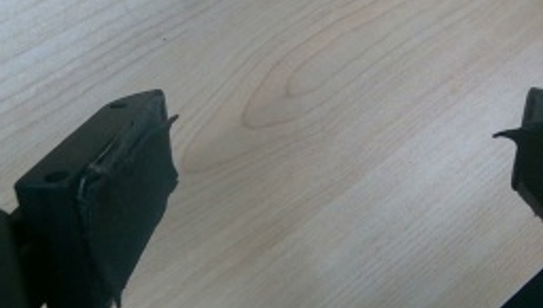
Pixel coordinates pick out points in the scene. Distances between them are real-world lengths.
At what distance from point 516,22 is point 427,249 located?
11.1 centimetres

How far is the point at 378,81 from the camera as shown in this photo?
19.1cm

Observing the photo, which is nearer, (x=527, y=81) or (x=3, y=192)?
(x=3, y=192)

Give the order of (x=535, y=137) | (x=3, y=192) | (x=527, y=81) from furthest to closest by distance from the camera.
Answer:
(x=527, y=81) → (x=3, y=192) → (x=535, y=137)

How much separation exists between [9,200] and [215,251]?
7.7 cm

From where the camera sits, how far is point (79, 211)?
0.07 metres

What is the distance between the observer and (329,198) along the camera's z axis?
189mm

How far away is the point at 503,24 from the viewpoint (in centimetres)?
19.7

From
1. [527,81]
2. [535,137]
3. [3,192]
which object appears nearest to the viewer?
[535,137]

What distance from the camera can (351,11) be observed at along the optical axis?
0.19 m

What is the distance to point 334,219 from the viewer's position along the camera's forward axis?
18.9cm

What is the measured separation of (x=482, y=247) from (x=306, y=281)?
0.08 meters

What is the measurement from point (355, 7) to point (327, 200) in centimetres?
8.3

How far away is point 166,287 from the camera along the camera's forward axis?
0.599 feet

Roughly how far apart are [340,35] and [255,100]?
46 mm

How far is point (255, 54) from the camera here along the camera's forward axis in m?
0.19

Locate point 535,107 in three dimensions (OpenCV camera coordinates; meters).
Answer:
(0.058, -0.010, 0.095)

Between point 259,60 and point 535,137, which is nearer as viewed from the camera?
point 535,137

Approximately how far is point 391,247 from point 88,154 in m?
0.14

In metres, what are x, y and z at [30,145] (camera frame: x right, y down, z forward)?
(-0.089, -0.004, 0.179)

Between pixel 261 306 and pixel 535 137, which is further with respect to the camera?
pixel 261 306

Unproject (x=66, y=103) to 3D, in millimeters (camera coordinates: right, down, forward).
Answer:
(-78, -20, 181)

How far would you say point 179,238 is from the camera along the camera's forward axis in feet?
0.60
